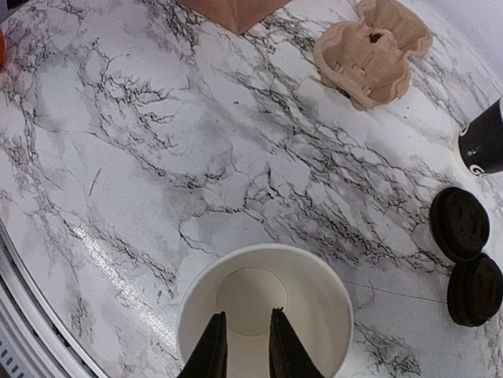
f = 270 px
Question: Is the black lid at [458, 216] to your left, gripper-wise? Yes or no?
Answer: No

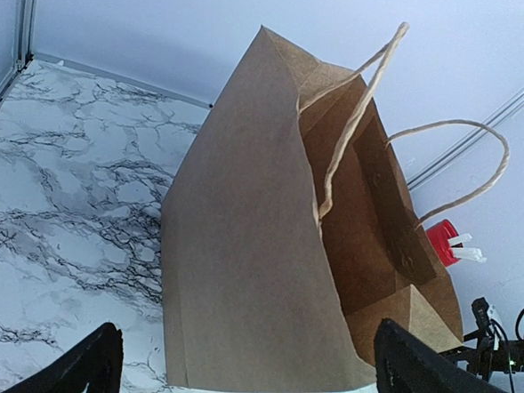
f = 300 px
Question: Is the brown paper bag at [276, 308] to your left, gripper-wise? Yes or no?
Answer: No

